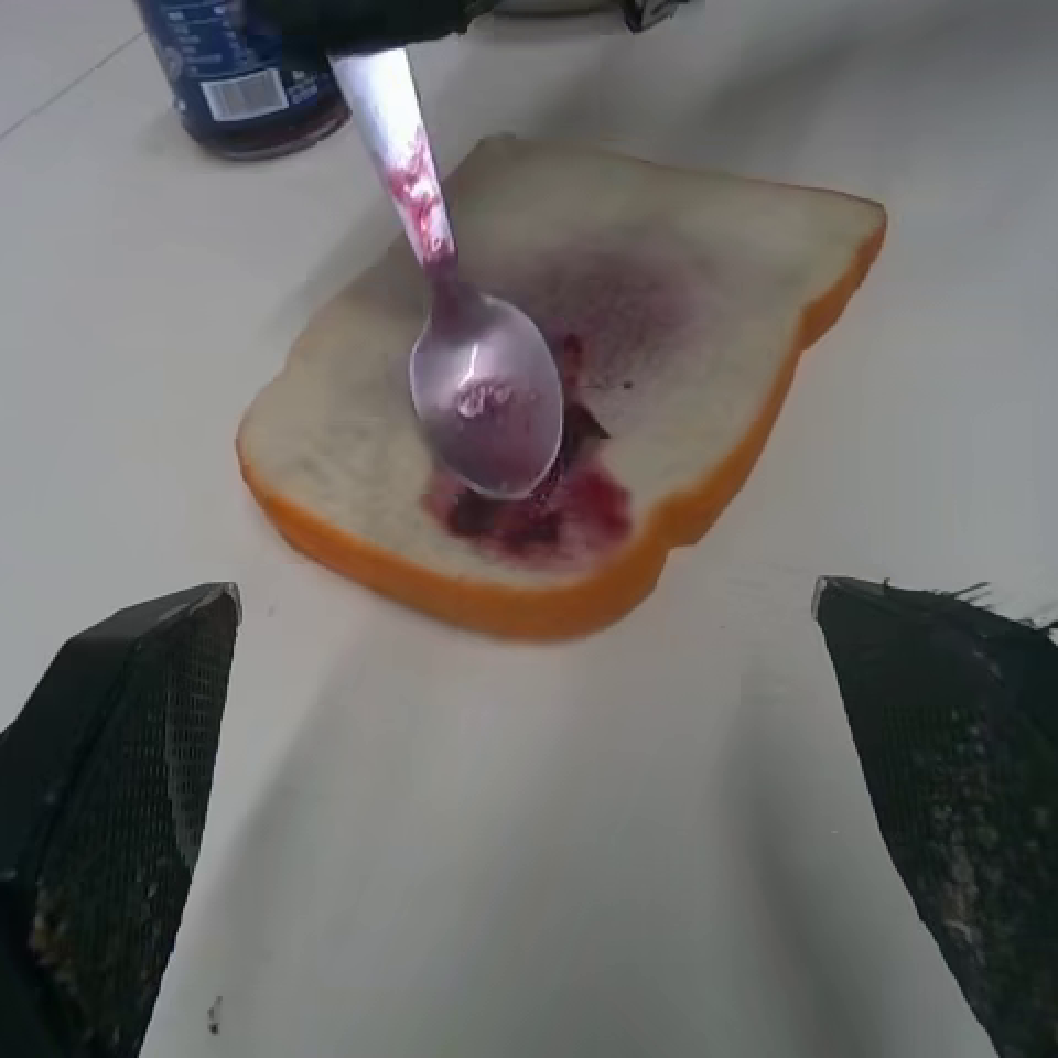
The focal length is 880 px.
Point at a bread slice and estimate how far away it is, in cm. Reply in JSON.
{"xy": [675, 287], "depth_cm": 19.1}
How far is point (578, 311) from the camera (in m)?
0.191
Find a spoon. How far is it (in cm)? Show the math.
Position in the image: (486, 380)
Edges: (406, 56), (511, 497)
Size in the image = √((511 - 406)² + (497 - 56)²) = 453 px
Actual size ≈ 8.6 cm
Depth = focal length × actual size / size in the image = 880 × 8.6 / 453 = 16.7 cm
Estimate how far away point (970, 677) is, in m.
0.075
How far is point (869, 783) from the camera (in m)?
0.092
